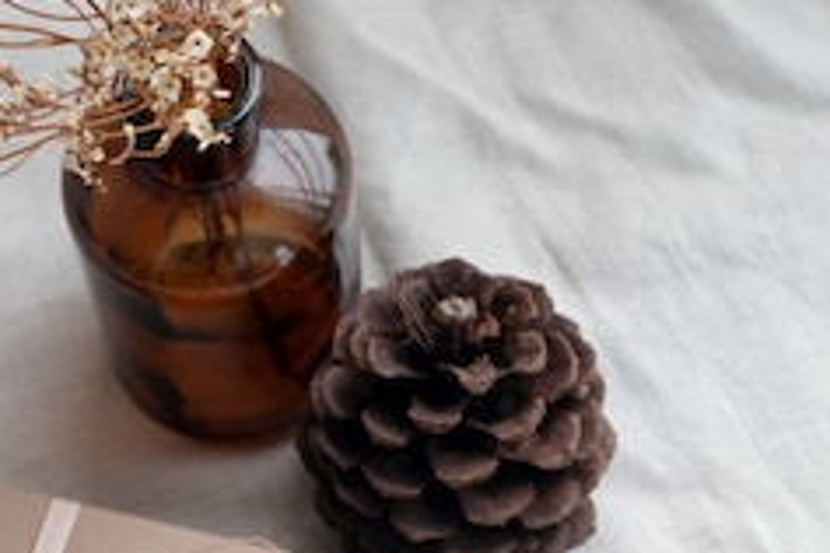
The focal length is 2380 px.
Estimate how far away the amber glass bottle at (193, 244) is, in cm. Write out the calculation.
Endpoints: (247, 45), (247, 444)
Physical span ~ 14.8 cm
Span in pixels = 444 - 45 = 399 px
Depth = focal length * physical span / span in pixels = 2380 * 14.8 / 399 = 88.3 cm
